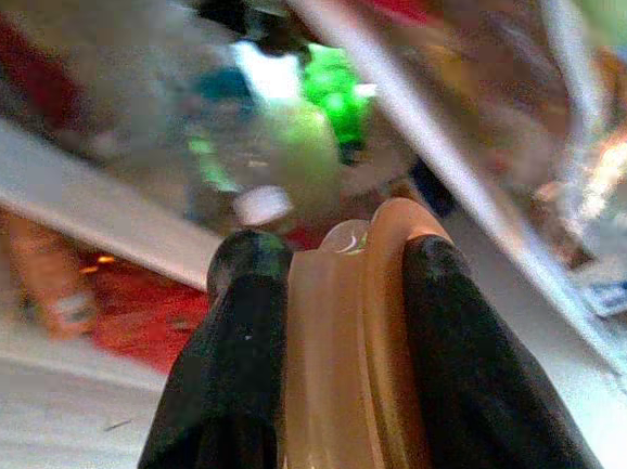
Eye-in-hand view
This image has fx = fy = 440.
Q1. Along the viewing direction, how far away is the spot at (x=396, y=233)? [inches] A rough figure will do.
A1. approx. 4 inches

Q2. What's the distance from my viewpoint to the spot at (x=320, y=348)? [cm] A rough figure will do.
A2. approx. 7 centimetres

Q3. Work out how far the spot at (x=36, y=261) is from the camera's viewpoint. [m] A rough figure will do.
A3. approx. 0.35 metres

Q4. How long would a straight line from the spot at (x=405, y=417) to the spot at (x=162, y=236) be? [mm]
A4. approx. 198 millimetres

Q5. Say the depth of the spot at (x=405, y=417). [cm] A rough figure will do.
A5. approx. 6 centimetres

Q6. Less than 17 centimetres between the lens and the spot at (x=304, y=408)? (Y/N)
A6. Y

